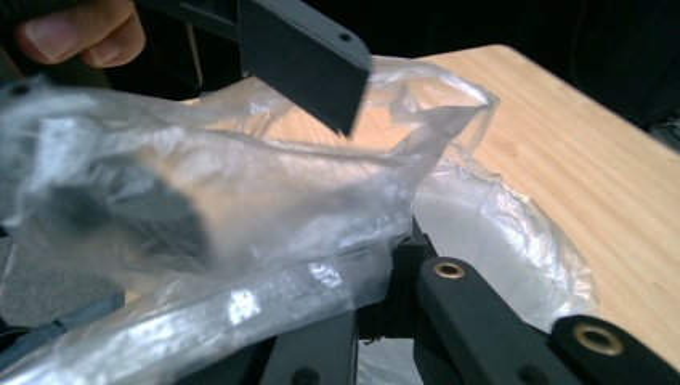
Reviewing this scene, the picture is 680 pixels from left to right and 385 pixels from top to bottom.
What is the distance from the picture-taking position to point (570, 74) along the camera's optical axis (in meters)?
1.401

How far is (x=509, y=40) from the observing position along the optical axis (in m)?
1.345

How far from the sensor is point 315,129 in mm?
432

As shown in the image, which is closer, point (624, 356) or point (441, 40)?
point (624, 356)

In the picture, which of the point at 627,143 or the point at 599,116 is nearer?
the point at 627,143

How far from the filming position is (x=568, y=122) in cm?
44.9

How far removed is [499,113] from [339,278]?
0.466 meters

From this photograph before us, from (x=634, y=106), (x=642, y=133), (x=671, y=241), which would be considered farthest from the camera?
(x=634, y=106)

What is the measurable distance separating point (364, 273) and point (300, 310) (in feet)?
0.055

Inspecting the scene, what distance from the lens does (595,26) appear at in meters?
1.290

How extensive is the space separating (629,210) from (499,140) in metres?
0.147

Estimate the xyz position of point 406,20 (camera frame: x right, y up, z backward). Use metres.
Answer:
(0.223, 0.572, -1.153)

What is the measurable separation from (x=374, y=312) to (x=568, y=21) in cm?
164.1

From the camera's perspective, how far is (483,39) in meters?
1.299

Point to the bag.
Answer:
(239, 233)

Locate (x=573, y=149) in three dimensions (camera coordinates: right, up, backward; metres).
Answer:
(0.278, 0.050, -0.411)

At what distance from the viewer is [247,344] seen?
0.056 meters

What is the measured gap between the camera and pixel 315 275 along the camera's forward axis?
6.7 cm
